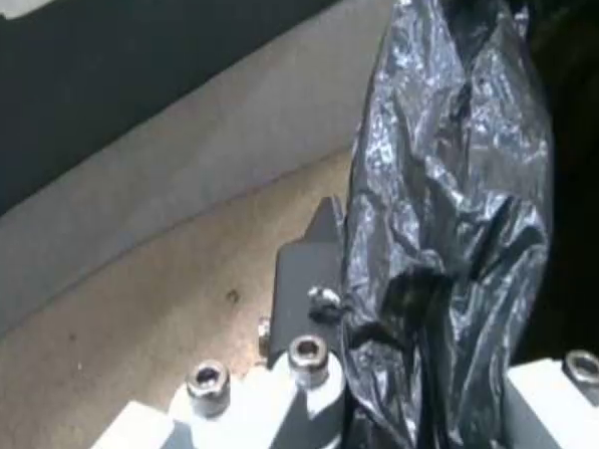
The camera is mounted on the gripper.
> Please identify which of the surface at (x=120, y=100) and the surface at (x=166, y=224) is nearest the camera. Reply in plain English.
The surface at (x=120, y=100) is closer to the camera.
> Quick one: the surface at (x=239, y=311) or the surface at (x=91, y=23), which is farther out from the camera? Reply in plain English.
The surface at (x=239, y=311) lies farther out.
> So how far away from us is the surface at (x=137, y=49) in this picture? Reply in plain English.
Around 458 millimeters.
> Check whether the surface at (x=7, y=14) lies at a greater depth than the surface at (x=29, y=259). True or false?
false
